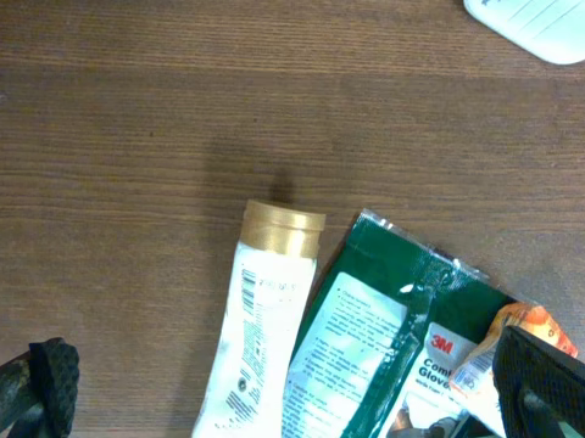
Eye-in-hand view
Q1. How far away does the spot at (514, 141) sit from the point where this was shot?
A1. 10.9 inches

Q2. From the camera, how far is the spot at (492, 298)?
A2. 10.7 inches

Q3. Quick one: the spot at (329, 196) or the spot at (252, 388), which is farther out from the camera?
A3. the spot at (329, 196)

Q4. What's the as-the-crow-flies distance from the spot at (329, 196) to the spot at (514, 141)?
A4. 5.3 inches

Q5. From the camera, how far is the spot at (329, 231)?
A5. 10.7 inches

